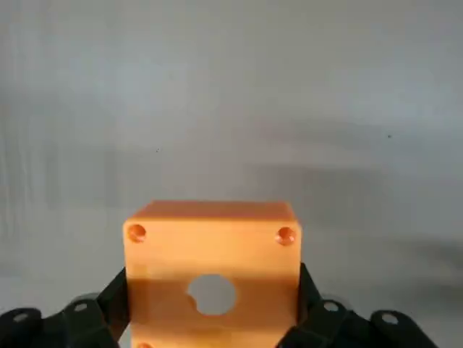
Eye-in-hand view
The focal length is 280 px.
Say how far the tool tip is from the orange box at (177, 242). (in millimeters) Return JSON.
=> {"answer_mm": 46}
